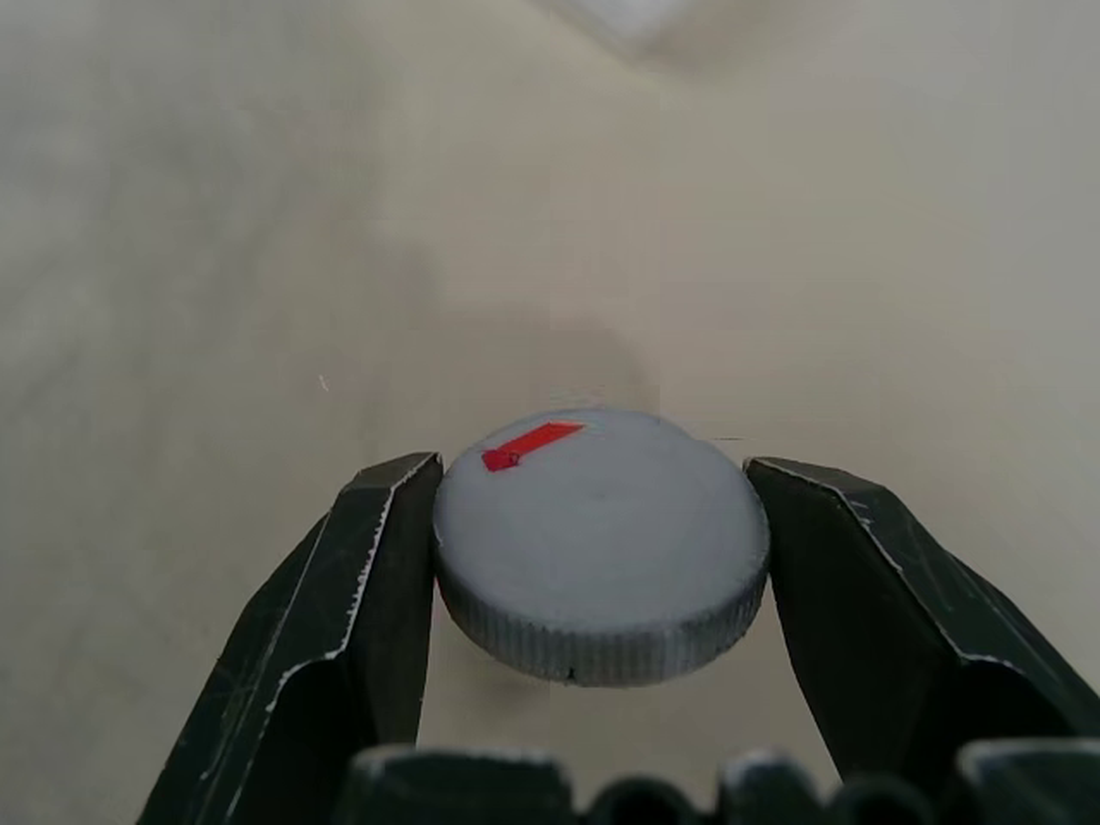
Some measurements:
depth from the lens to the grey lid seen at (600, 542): 3 in
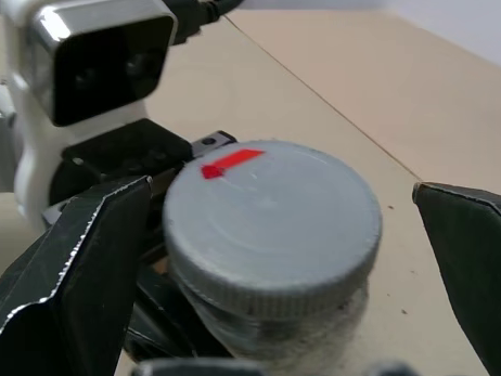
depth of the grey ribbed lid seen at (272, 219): 4 in
